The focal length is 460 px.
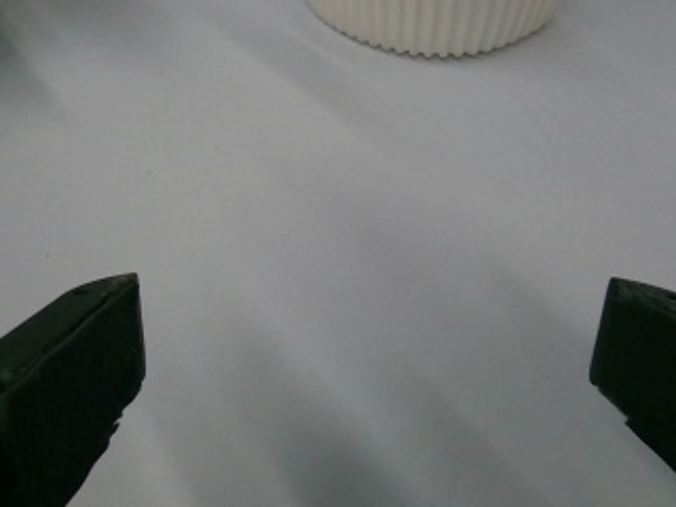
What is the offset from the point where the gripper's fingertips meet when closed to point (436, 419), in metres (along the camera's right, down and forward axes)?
(0.024, 0.041, 0.020)

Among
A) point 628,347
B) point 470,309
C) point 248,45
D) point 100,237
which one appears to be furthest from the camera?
point 248,45

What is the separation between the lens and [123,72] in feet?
0.78

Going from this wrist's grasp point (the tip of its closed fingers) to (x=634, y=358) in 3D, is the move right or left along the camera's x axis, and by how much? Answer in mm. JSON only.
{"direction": "right", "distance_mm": 49}

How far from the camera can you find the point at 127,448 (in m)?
0.13

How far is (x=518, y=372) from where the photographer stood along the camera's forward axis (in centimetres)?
13.9

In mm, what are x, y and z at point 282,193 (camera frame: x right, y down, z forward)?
(-23, -24, 184)

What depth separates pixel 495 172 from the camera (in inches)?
7.23

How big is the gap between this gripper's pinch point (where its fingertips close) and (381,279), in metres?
0.05

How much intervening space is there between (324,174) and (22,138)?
15.1 cm

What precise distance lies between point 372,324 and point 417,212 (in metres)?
0.05

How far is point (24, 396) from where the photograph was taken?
2.09 inches

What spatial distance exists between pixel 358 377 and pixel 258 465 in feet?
0.12

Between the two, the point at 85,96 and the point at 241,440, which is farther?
the point at 85,96

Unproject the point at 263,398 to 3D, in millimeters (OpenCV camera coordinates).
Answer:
(-23, 44, 139)

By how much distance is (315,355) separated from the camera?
146mm

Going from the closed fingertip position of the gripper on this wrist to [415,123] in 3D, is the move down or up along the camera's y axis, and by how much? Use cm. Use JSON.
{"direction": "up", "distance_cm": 6.3}

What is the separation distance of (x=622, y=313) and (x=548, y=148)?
0.12 m

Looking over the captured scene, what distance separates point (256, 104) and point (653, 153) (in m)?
0.17

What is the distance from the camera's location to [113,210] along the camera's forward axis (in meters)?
0.18

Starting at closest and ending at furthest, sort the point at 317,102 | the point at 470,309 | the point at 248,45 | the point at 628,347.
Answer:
the point at 628,347 < the point at 470,309 < the point at 317,102 < the point at 248,45

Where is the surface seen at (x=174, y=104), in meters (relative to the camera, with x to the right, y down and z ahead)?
(-0.080, -0.073, 0.220)

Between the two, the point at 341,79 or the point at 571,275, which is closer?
the point at 571,275

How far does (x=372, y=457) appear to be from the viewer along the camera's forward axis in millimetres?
128

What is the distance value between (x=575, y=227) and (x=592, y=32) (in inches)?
4.94

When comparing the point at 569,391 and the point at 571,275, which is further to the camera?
the point at 571,275

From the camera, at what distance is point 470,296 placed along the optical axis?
0.505 feet
